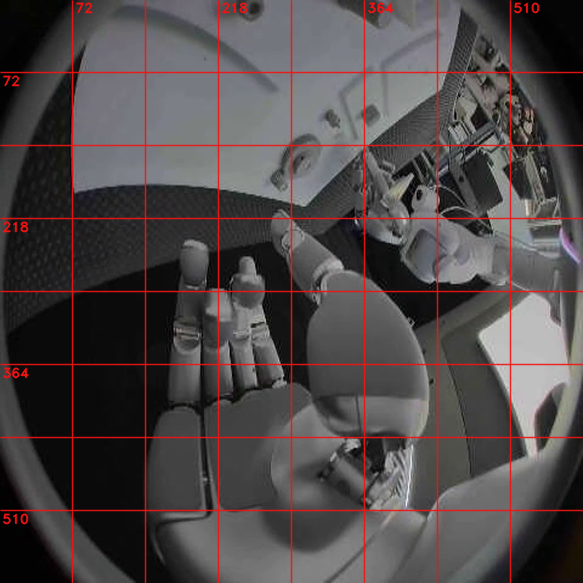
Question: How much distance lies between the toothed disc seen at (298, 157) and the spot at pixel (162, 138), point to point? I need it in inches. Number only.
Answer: 6.1

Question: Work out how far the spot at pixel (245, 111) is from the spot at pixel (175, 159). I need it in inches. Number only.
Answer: 2.8

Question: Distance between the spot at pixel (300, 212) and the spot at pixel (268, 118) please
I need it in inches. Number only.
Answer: 10.3

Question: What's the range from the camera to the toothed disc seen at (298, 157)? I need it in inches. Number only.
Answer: 7.1

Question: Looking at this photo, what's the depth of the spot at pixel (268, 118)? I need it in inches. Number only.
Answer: 4.9

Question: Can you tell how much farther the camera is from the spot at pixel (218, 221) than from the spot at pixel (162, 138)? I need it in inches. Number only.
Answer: 5.5

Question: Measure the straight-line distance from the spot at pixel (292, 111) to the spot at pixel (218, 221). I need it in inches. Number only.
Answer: 6.2

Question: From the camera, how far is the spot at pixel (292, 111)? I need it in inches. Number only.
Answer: 5.1

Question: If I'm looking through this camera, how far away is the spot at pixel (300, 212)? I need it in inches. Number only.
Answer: 15.0

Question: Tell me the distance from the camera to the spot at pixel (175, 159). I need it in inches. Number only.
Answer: 4.1

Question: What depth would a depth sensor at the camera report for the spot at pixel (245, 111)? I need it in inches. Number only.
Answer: 4.2

